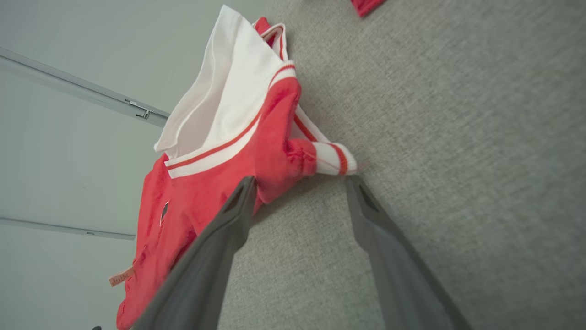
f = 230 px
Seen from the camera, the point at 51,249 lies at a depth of 101.7 centimetres.
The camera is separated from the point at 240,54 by 17.0 centimetres.
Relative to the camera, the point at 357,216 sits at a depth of 8.1 centimetres.
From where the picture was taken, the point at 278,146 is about 9.4 centimetres away.
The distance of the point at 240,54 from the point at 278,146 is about 11.2 centimetres.
